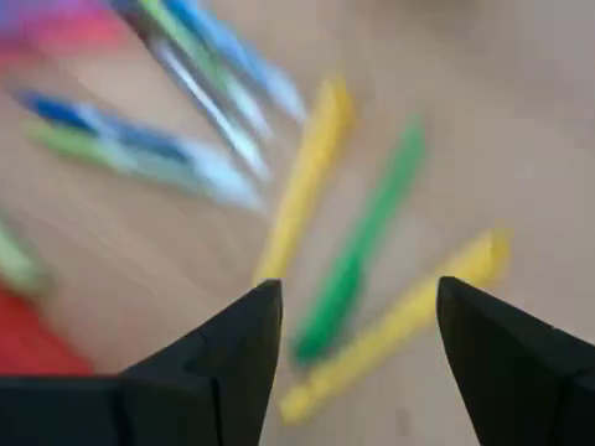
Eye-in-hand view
- Compute the distance from the fingertips to the green marker at 362,239. Roughly is fine.
- 93 mm
